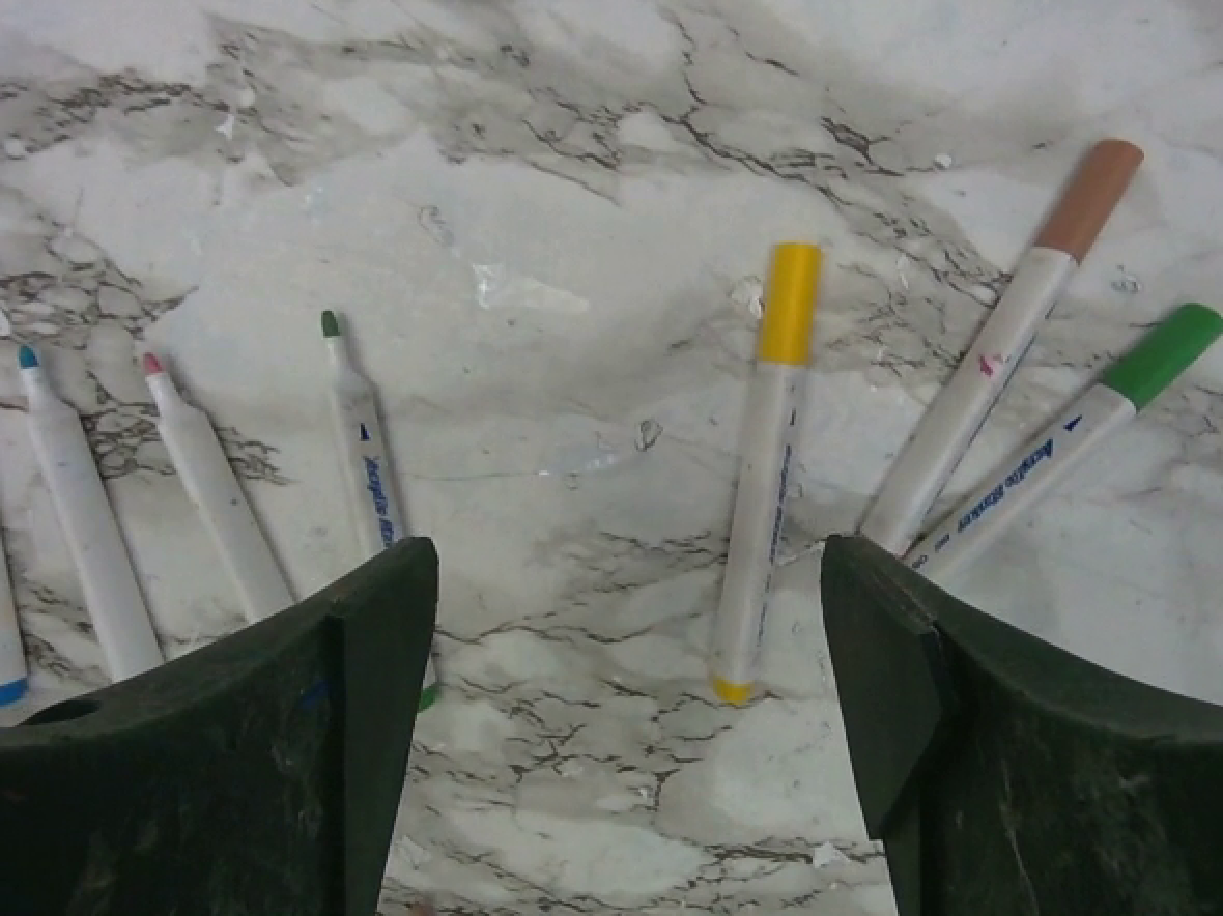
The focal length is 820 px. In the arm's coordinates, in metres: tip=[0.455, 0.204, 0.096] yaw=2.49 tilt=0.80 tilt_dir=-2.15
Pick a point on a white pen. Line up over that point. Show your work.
White pen: pixel (86, 514)
Where the gripper would land: (657, 496)
Offset right in the image: about -0.158 m
Offset up in the image: about -0.005 m
Image right, in the arm's axes = (cos(yaw), sin(yaw)) = (cos(2.49), sin(2.49)) = (-0.795, 0.606)
Image up, in the arm's axes = (-sin(yaw), cos(yaw)) = (-0.606, -0.795)
Move = offset right * image right + offset up * image up = -0.158 * (-0.795, 0.606) + (-0.005) * (-0.606, -0.795) = (0.129, -0.092) m
Target = tip + move = (0.455, 0.204) + (0.129, -0.092) = (0.584, 0.112) m
Length of the move = sqrt(0.129^2 + (-0.092)^2) = 0.158 m
Lined up before moving (within 0.02 m)? 0.158 >= 0.02, so no
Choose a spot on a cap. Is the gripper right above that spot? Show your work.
Cap: pixel (1176, 342)
Where the gripper would land: (657, 496)
Offset right in the image: about 0.132 m
Offset up in the image: about 0.041 m
Image right, in the arm's axes = (cos(yaw), sin(yaw)) = (cos(2.49), sin(2.49)) = (-0.795, 0.606)
Image up, in the arm's axes = (-sin(yaw), cos(yaw)) = (-0.606, -0.795)
Move = offset right * image right + offset up * image up = 0.132 * (-0.795, 0.606) + 0.041 * (-0.606, -0.795) = (-0.130, 0.047) m
Target = tip + move = (0.455, 0.204) + (-0.130, 0.047) = (0.325, 0.251) m
Length of the move = sqrt((-0.130)^2 + 0.047^2) = 0.138 m
Lined up (within 0.02 m)? 0.138 >= 0.02, so no
